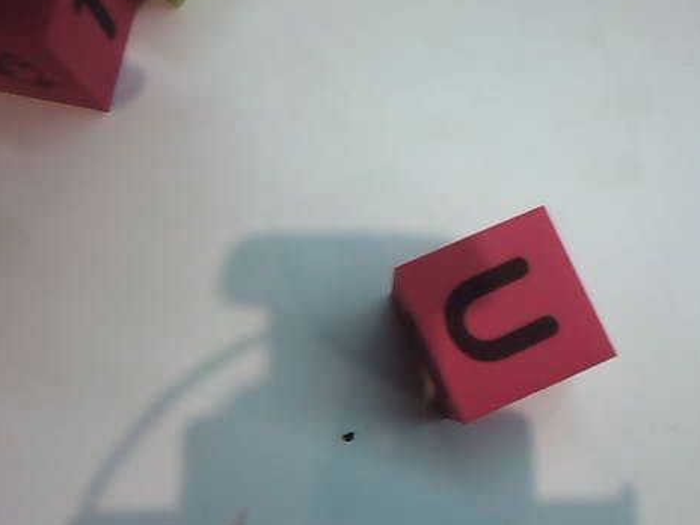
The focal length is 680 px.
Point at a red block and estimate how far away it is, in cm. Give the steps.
Position in the image: (500, 313)
Edge pixels: (423, 349), (578, 278)
Size in pixels = √((578 − 423)² + (349 − 278)²) = 170 px
True size ≈ 5.1 cm
Distance from the camera = focal length × true size / size in pixels = 680 × 5.1 / 170 = 20.4 cm
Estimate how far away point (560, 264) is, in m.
0.205
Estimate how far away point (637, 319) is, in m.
0.256
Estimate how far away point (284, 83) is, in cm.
25.8
